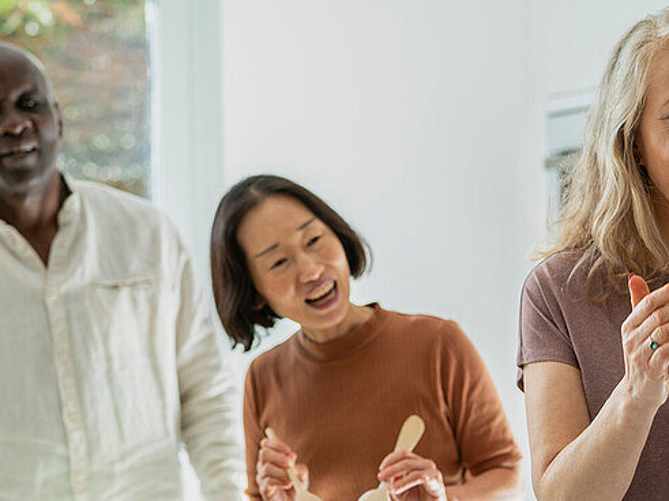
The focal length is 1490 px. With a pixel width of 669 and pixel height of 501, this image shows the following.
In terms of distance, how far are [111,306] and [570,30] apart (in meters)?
1.88

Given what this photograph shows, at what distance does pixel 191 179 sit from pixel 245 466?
156cm

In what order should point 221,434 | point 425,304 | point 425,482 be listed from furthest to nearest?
point 425,304 > point 221,434 > point 425,482

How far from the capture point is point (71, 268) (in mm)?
3343

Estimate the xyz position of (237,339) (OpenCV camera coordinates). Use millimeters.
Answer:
(-184, 171, 2861)

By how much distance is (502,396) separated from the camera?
4733 millimetres

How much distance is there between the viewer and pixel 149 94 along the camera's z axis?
176 inches

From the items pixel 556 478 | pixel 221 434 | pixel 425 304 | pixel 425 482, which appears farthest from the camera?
pixel 425 304

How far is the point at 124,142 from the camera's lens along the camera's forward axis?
444 cm

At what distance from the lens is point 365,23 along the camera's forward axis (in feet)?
14.9

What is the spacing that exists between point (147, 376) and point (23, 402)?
0.27m

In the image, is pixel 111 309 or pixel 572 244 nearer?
pixel 572 244

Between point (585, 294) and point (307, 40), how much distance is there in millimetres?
2562

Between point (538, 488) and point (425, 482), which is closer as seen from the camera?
point (538, 488)

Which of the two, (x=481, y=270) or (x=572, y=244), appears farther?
(x=481, y=270)

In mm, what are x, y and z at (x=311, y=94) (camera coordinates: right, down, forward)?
(-67, -463, 4455)

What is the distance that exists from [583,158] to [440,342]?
2.29ft

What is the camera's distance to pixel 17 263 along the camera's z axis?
131 inches

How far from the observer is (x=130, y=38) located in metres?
4.47

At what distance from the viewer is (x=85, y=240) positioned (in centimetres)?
337

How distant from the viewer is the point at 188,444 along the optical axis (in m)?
3.36

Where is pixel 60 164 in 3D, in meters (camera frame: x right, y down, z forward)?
(-0.77, -0.24, 4.28)

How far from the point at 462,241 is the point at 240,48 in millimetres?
918
